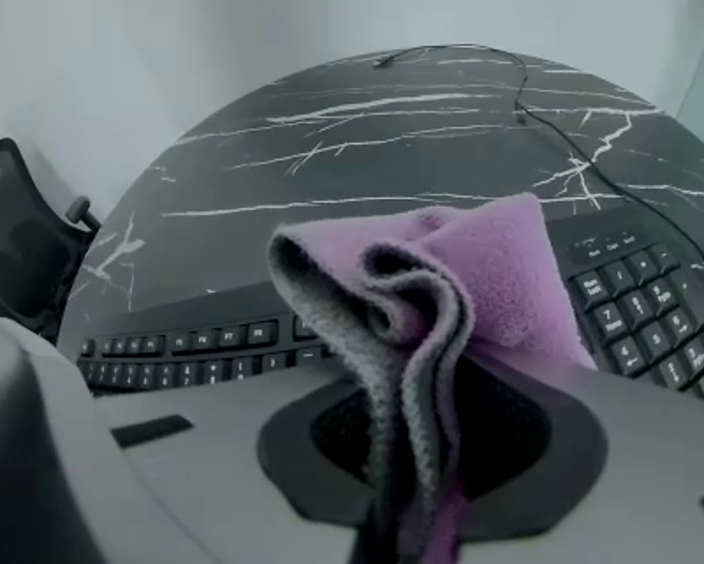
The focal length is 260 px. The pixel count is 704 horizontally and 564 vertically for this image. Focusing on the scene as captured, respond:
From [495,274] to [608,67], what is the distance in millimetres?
692

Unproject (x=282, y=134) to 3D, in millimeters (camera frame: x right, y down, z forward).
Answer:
(-94, -172, 301)

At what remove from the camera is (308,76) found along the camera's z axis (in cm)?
40.1

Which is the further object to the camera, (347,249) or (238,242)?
(238,242)

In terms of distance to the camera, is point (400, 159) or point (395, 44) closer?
point (400, 159)

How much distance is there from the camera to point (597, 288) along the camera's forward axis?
3.82 inches

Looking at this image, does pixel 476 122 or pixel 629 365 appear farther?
pixel 476 122

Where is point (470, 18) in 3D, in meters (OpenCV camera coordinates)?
(0.185, -0.473, 0.296)

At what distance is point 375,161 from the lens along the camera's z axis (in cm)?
22.7

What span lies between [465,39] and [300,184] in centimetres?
44.5

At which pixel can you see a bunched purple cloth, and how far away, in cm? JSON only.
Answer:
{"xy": [430, 295], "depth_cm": 7.8}

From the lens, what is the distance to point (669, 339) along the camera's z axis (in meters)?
0.073

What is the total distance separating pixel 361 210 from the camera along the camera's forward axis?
202 mm

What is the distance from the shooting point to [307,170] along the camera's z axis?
0.816 feet

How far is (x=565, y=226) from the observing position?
11.7cm

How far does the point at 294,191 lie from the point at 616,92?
0.443 metres

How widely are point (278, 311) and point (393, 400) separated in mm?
90

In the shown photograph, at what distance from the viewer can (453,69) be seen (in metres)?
0.294
